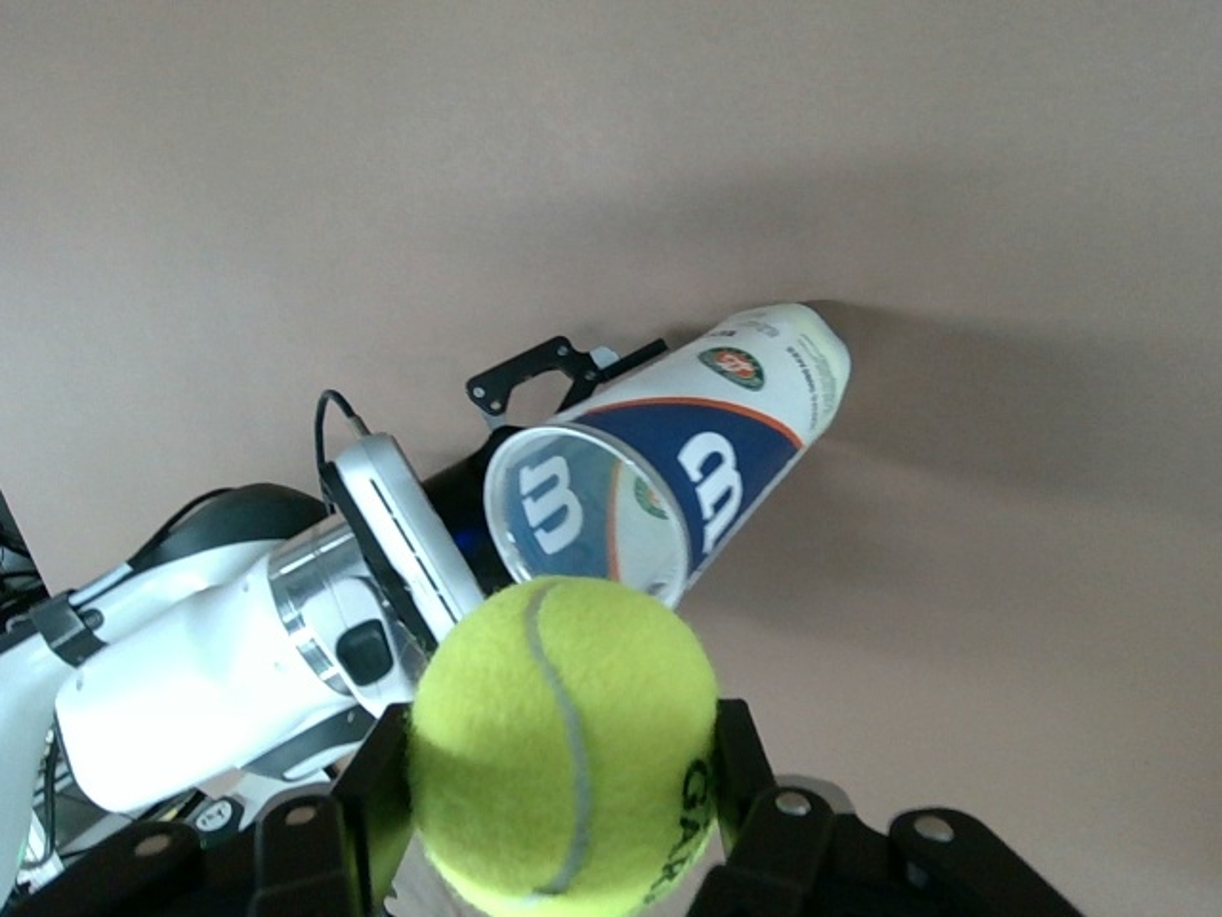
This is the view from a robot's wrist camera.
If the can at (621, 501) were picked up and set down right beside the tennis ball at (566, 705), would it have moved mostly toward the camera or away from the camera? toward the camera
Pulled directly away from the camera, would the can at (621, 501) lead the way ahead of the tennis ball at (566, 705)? yes
